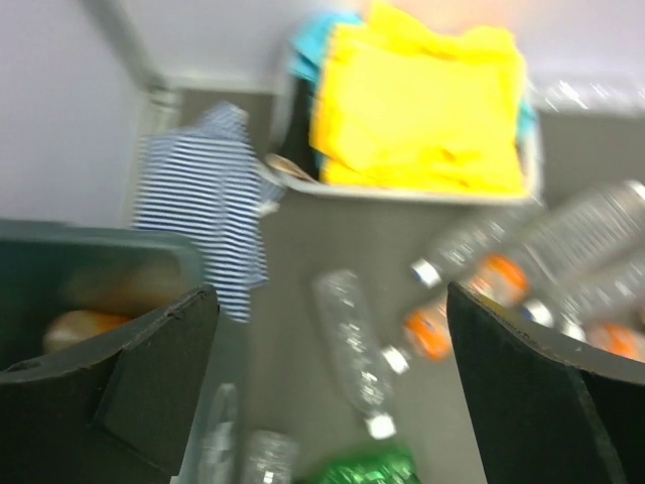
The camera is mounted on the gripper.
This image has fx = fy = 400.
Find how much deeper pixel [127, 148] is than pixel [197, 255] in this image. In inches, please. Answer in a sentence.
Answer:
Pixel [127, 148] sits deeper in the scene than pixel [197, 255], by 16.0 inches.
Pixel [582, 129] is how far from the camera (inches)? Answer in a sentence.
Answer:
Relative to the camera, pixel [582, 129] sits at a depth of 26.0 inches.
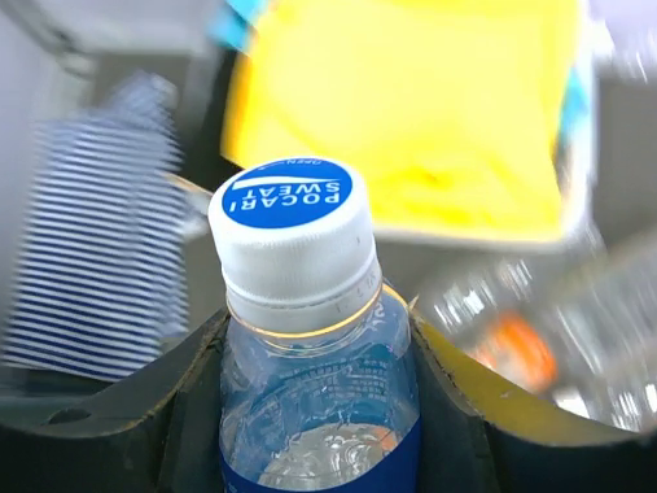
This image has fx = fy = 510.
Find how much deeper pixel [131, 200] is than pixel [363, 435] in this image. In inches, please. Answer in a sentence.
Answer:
Pixel [131, 200] sits deeper in the scene than pixel [363, 435], by 18.1 inches.
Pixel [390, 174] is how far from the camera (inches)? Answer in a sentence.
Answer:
Relative to the camera, pixel [390, 174] sits at a depth of 15.8 inches.
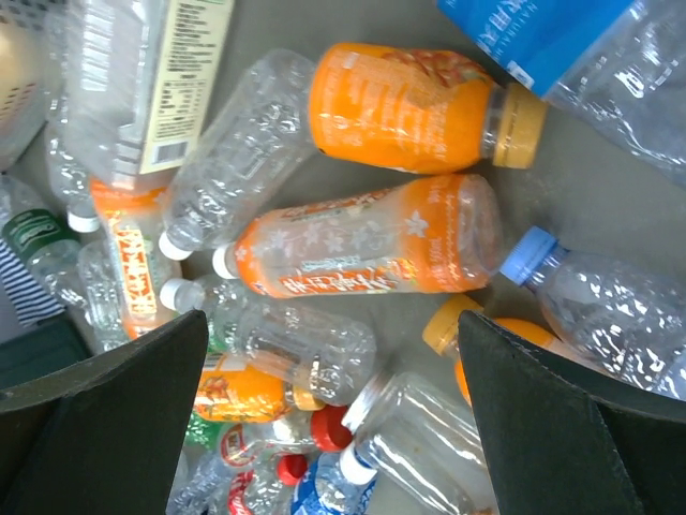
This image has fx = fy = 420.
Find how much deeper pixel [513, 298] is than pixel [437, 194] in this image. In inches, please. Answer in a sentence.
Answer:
Pixel [513, 298] sits deeper in the scene than pixel [437, 194], by 1.9 inches.
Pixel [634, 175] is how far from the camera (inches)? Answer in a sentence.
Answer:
Relative to the camera, pixel [634, 175] sits at a depth of 8.2 inches.
